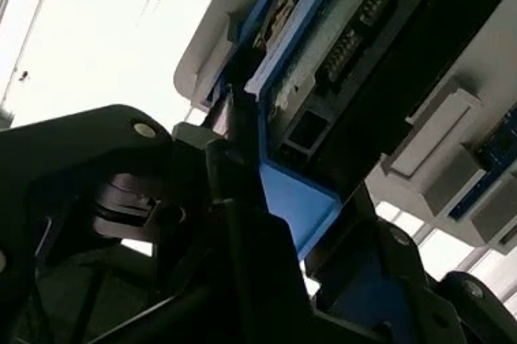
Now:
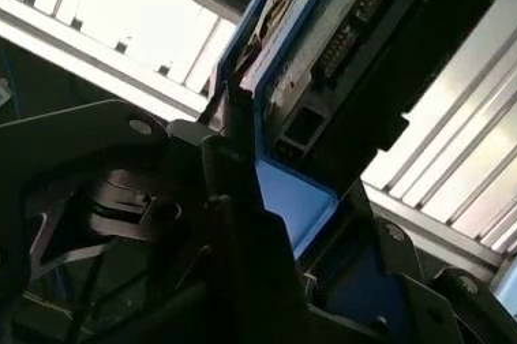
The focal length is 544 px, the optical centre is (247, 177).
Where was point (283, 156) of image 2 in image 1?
moved
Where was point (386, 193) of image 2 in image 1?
hidden
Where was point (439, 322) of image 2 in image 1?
on the gripper
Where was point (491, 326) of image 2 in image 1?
on the gripper
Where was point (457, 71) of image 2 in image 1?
out of view
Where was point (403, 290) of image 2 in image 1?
on the gripper
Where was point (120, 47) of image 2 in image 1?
hidden
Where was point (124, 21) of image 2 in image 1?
hidden
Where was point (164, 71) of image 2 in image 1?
hidden
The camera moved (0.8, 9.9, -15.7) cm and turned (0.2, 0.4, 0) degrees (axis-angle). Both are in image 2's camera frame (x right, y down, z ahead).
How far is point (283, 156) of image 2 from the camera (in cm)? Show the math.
In image 1: it moved, so can't triangulate
Estimated depth ≈ 12.0 cm
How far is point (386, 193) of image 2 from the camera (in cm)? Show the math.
In image 1: hidden, so can't triangulate
Estimated depth ≈ 52.9 cm
